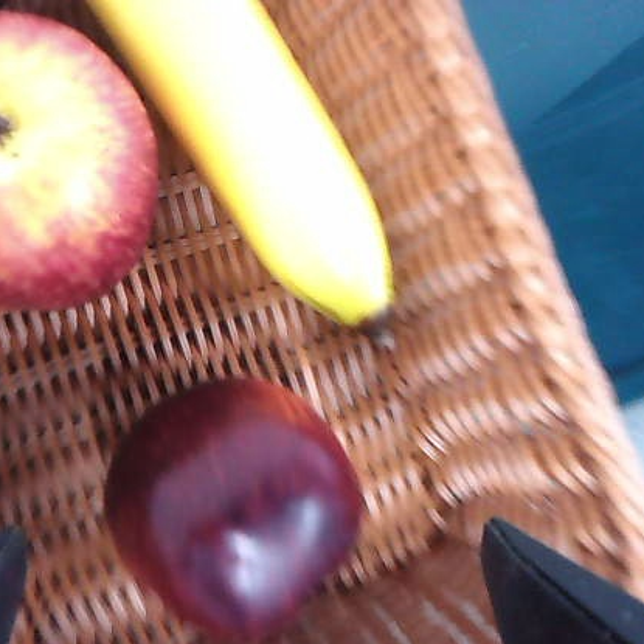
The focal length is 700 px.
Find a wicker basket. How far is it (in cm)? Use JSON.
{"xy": [492, 388], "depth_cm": 19.2}
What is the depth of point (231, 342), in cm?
22.0
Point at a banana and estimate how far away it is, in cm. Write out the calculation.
Position in the image: (261, 154)
Edges: (205, 177), (321, 102)
Size in the image = √((321 - 205)² + (177 - 102)²) = 138 px
True size ≈ 3.8 cm
Distance = focal length · true size / size in the image = 700 · 3.8 / 138 = 19.3 cm
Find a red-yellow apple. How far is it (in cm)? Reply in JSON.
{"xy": [3, 154], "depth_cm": 14.9}
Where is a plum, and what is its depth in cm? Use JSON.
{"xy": [235, 505], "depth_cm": 15.3}
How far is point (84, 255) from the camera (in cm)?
16.2
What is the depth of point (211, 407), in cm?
16.8
